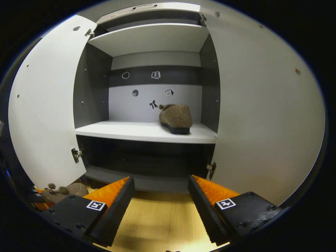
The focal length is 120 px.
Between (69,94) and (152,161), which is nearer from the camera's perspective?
(69,94)

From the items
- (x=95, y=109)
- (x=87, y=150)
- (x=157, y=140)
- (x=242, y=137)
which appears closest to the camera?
(x=242, y=137)

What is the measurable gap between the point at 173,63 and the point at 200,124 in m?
0.375

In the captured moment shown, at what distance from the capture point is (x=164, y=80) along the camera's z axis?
1.694 ft

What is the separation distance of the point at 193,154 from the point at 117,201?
0.521m

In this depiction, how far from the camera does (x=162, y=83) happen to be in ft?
1.708

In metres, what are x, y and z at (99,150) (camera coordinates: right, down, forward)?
(-0.326, 0.133, 0.447)

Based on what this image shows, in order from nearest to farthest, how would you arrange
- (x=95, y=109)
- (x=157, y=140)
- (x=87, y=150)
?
(x=157, y=140) → (x=87, y=150) → (x=95, y=109)

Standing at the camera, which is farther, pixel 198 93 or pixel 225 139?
pixel 198 93

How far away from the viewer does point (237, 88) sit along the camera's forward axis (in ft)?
0.573

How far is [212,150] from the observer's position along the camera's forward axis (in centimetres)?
29.5

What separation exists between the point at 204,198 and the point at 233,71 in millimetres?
246

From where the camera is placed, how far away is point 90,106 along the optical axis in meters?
0.395

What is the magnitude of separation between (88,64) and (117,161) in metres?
0.522

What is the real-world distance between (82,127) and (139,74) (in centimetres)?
40.0

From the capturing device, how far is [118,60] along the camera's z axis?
1.636 feet

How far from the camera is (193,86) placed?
1.690 ft

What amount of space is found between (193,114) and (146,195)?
481mm

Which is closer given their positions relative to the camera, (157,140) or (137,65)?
(157,140)

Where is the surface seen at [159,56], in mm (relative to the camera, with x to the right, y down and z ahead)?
(-36, -426, 489)

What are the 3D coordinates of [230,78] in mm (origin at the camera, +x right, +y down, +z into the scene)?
(136, -114, 192)

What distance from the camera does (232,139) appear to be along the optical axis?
19.7 centimetres

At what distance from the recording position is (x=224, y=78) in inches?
8.65
